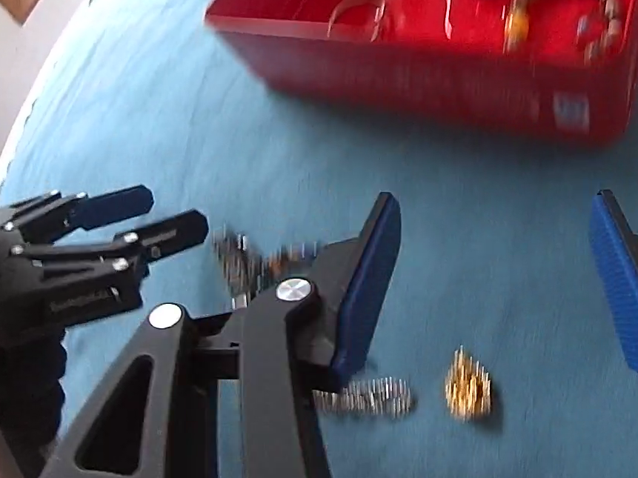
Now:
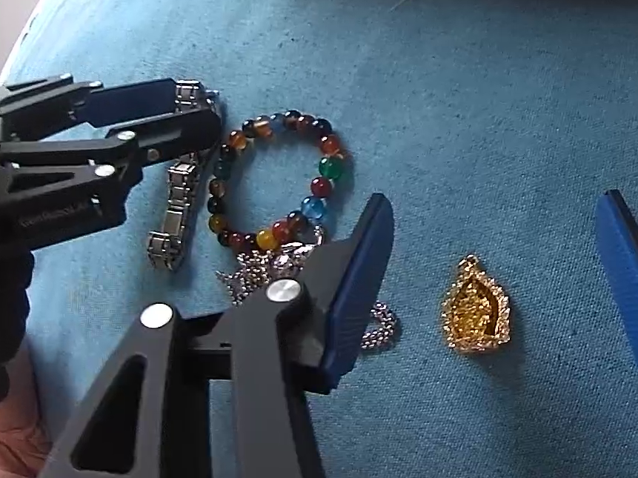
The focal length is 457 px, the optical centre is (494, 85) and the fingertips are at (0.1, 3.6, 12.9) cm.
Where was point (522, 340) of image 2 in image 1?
[502, 406]
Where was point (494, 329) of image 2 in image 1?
[482, 399]
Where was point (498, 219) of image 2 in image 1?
[479, 325]
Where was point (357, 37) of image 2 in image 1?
[363, 183]
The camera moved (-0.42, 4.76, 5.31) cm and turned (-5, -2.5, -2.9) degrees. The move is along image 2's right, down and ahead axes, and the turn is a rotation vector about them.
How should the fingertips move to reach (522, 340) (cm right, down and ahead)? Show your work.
Match in image 1: (502, 406)
Lens distortion: too large to triangulate
Depth ≈ 11.2 cm
Right of the camera ≈ 0.8 cm
Down from the camera ≈ 7.0 cm
Offset = (right, down, depth) − fingertips = (0.8, 7.0, 11.2) − (0.1, 3.6, 12.9) = (0.7, 3.4, -1.7) cm
Would the fingertips close on that exact spot? no
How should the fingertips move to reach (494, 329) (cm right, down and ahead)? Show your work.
Match in image 1: (482, 399)
Lens distortion: too large to triangulate
Depth ≈ 11.2 cm
Right of the camera ≈ 0.0 cm
Down from the camera ≈ 6.7 cm
Offset = (right, down, depth) − fingertips = (0.0, 6.7, 11.2) − (0.1, 3.6, 12.9) = (-0.1, 3.1, -1.7) cm
Would the fingertips close on that exact spot? no
